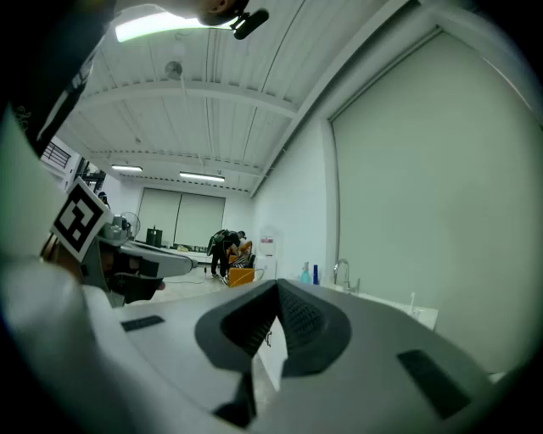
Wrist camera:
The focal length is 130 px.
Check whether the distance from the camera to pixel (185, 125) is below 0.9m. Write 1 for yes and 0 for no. 0
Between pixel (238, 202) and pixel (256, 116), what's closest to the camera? Pixel (256, 116), by the look of it.
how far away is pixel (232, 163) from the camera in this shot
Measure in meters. Estimated at 2.98m.
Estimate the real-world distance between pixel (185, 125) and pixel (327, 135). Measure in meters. I'd say 2.33m.
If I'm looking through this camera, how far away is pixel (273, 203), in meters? It's roughly 2.41m from the lens.
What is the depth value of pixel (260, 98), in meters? Depth: 1.25m.
